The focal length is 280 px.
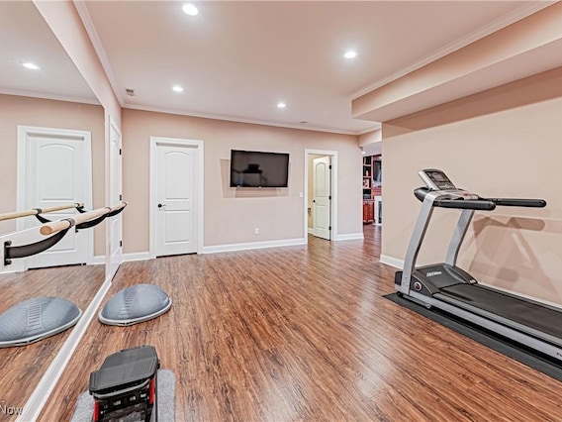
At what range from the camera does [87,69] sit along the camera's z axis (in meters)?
2.59

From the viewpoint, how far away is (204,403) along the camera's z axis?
1.57m

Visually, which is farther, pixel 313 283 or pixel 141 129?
pixel 141 129

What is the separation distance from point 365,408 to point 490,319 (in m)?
1.50

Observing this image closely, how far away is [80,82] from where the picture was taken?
2.37 metres

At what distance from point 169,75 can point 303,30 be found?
1.98 meters

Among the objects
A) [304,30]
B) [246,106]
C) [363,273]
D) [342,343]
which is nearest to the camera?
[342,343]

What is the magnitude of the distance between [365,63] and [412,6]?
3.38 ft

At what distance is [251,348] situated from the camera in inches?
84.6

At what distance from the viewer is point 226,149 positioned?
5563mm

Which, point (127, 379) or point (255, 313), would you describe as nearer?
point (127, 379)

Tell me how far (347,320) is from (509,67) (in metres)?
2.86

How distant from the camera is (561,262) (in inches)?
104

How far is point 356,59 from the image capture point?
10.6 ft

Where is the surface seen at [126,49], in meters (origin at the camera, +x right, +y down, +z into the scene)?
(-1.67, -1.74, 3.02)

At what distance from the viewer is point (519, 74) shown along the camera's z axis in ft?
9.16

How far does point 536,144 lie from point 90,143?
4421 mm

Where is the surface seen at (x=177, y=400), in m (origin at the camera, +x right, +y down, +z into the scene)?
(-0.59, 1.08, 1.59)

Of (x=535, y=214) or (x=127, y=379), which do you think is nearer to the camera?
(x=127, y=379)

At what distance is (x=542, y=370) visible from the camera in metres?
1.84

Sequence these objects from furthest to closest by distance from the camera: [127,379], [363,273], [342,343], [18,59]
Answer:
[363,273]
[342,343]
[18,59]
[127,379]

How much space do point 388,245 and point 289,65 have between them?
312cm

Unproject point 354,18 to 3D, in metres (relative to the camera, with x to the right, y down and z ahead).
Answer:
(0.66, -1.71, 2.46)
